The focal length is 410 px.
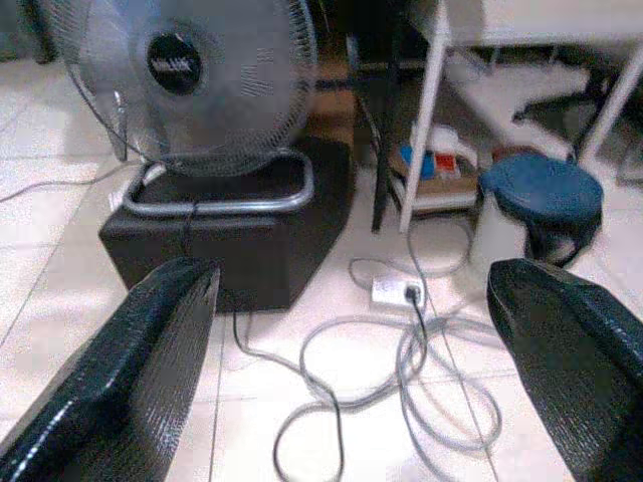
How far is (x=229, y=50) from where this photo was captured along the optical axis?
2.209 ft

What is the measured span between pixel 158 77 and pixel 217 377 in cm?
64.7

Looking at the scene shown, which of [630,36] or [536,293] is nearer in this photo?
[536,293]

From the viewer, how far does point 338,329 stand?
1.022 metres

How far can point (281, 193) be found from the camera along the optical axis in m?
0.867

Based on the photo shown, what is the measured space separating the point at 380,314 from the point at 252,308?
1.072 feet

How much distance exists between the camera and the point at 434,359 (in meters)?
0.952

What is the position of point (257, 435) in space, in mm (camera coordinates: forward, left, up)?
(853, 129, -414)

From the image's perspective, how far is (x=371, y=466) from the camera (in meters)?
0.799

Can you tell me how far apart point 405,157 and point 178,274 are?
1.203 m

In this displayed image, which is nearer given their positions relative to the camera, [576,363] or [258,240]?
[576,363]

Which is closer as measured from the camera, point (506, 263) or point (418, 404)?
point (506, 263)

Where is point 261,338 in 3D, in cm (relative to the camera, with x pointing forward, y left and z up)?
(101.2, 14.3, -25.1)

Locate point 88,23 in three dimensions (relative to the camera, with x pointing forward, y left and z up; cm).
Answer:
(67.4, 38.2, 35.6)

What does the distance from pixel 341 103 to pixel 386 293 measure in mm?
512

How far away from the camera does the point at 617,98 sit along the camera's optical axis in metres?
1.017

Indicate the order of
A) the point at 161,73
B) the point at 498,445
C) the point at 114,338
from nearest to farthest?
the point at 114,338 → the point at 161,73 → the point at 498,445

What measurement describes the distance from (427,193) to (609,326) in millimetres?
1172

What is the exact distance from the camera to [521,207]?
90.0 cm

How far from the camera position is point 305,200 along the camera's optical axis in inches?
33.86

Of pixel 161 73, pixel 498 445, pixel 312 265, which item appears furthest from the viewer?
pixel 312 265

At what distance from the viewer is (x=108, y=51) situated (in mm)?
688

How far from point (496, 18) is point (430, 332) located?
722 millimetres
